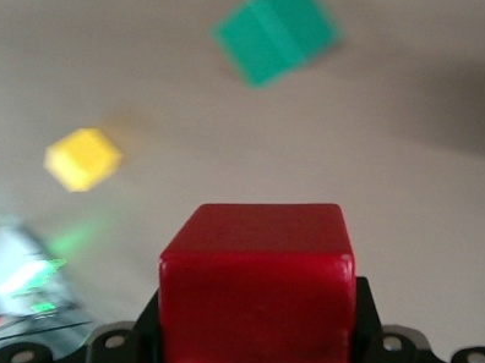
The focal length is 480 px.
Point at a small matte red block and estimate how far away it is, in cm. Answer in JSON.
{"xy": [257, 278], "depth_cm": 12.0}
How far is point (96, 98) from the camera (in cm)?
53.5
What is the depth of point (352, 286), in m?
0.122
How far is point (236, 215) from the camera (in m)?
0.155
